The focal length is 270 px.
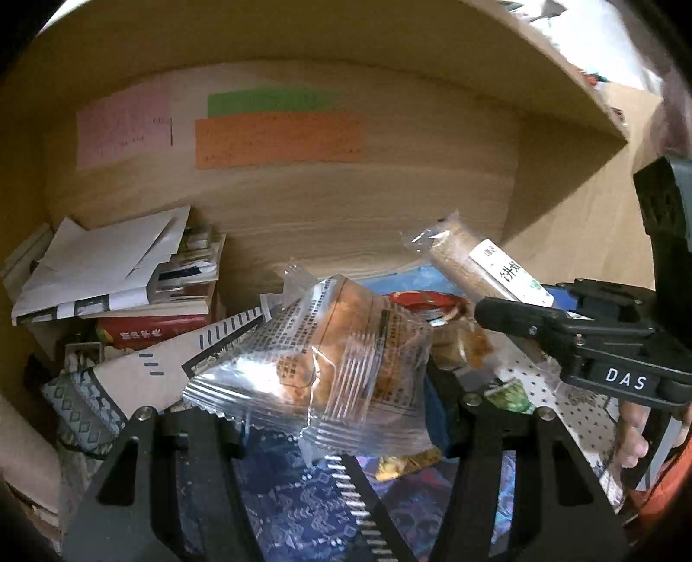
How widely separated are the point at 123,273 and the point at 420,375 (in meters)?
0.225

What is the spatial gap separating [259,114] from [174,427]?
0.298m

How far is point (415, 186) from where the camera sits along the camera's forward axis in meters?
0.355

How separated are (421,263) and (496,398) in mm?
263

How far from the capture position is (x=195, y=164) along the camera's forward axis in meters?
0.248

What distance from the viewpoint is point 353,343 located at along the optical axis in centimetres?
7.6

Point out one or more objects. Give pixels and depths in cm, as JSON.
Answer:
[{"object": "shelf side wall", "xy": [562, 208], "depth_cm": 31.6}, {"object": "golden pastry", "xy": [329, 363], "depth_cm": 7.1}]

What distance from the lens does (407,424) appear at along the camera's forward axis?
7.5 cm

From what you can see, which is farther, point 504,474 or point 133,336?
point 133,336

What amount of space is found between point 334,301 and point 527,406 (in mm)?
259

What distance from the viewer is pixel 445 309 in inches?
9.98

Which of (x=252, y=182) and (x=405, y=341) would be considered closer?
(x=405, y=341)

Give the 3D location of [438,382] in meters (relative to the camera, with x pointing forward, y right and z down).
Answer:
(0.081, 0.032, 0.035)

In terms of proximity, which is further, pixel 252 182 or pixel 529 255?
pixel 529 255

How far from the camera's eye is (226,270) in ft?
1.084

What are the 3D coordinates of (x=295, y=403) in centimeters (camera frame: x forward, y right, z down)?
(6.6, -1.4, 3.4)

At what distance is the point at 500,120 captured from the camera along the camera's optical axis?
1.078 feet

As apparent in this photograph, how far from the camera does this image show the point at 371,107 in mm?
277
